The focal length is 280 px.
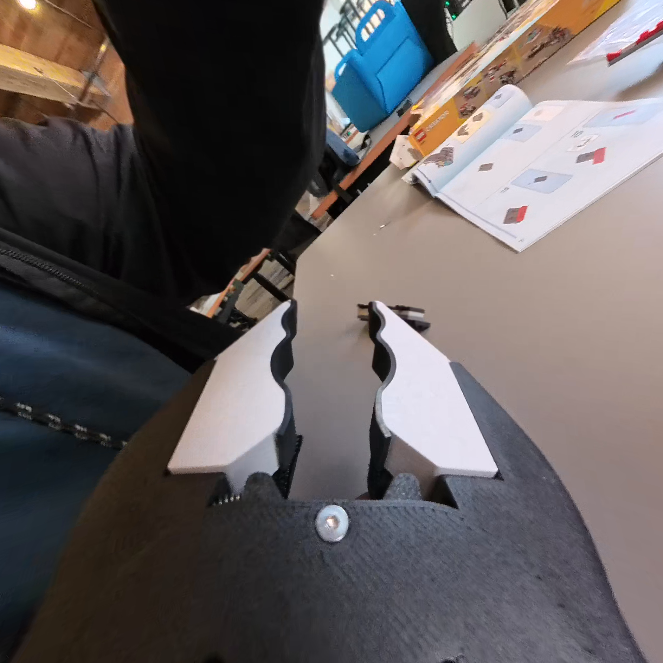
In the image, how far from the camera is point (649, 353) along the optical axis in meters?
0.114

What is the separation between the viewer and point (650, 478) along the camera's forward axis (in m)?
0.094

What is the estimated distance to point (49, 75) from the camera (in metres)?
2.879

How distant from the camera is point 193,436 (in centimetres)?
6.9

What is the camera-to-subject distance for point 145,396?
0.225 meters

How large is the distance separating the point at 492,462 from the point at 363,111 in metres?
1.713

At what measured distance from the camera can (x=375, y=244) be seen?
405mm

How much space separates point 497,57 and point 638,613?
55.4cm

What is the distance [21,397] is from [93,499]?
182 millimetres

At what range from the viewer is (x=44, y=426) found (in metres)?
0.175

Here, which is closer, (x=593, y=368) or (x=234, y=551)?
(x=234, y=551)

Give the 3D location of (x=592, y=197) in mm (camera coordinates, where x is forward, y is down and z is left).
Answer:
(181, -87, -169)

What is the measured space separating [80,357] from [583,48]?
23.04 inches

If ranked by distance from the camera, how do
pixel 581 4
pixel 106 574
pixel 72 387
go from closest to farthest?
1. pixel 106 574
2. pixel 72 387
3. pixel 581 4

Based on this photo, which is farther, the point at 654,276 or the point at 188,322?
the point at 188,322

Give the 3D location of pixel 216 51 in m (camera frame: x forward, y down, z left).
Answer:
(0.108, -0.107, 0.044)

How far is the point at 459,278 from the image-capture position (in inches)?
8.93

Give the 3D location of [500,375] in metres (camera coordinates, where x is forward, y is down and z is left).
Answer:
(0.153, 0.024, -0.092)

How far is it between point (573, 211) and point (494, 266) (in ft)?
0.182

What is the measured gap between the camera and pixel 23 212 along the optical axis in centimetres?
21.2

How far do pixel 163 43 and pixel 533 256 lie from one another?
8.65 inches

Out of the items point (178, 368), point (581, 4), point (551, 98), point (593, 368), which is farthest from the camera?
point (581, 4)

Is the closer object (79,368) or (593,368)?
(593,368)
